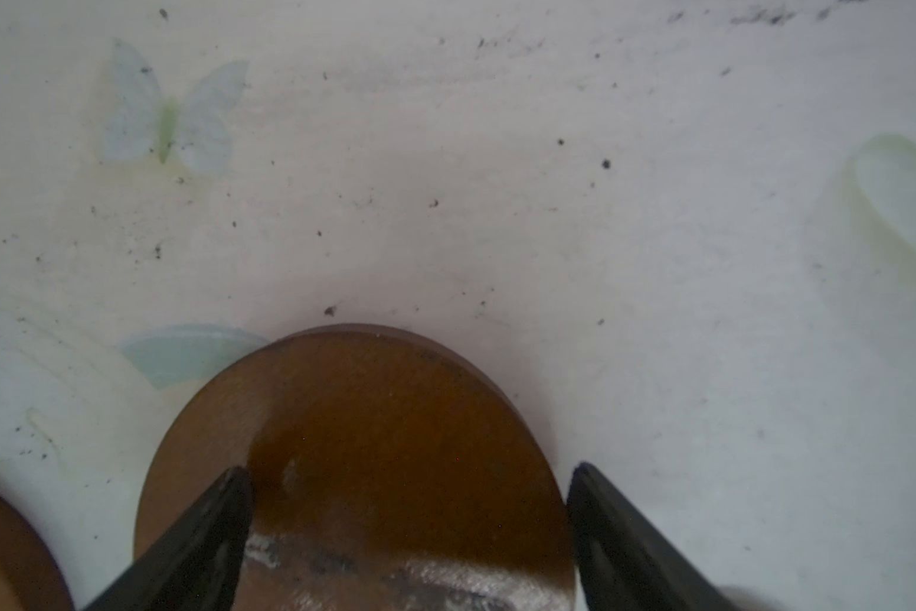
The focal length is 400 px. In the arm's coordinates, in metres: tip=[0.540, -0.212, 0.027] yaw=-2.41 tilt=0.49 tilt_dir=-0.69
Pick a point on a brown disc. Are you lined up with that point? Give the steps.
Brown disc: pixel (350, 414)
Spot straight below the gripper: (408, 495)
Gap right in the picture ≈ -0.013 m
Gap up in the picture ≈ 0.018 m
Picture right, in the arm's axes = (cos(yaw), sin(yaw)) = (cos(-2.41), sin(-2.41)) = (-0.744, -0.668)
Picture up, in the arm's axes = (-sin(yaw), cos(yaw)) = (0.668, -0.744)
Move = gap right · picture right + gap up · picture up = -0.013 · (-0.744, -0.668) + 0.018 · (0.668, -0.744) = (0.022, -0.005) m
New position = tip + move = (0.540, -0.212) + (0.022, -0.005) = (0.562, -0.217) m
Distance to move = √(0.022² + (-0.005)²) = 0.023 m
Lined up (within 0.02 m)? 0.023 ≥ 0.02, so no
